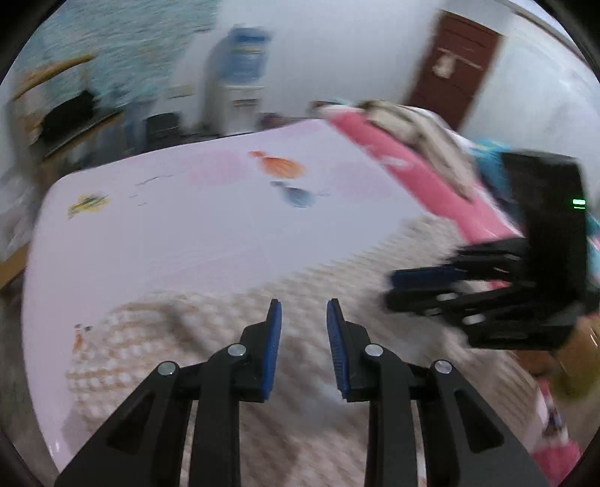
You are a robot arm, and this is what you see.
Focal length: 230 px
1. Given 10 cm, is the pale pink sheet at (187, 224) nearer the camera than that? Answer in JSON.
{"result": false}
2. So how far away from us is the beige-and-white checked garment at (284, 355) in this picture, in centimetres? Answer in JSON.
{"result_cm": 13.6}
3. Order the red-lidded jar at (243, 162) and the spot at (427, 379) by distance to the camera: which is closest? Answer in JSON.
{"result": null}
